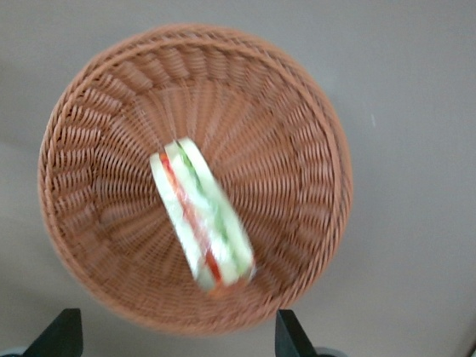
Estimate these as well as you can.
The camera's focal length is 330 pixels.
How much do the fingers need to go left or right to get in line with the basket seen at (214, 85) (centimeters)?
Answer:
2.1cm right
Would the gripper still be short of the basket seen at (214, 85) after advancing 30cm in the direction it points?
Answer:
nope
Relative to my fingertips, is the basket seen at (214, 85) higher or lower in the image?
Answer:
higher
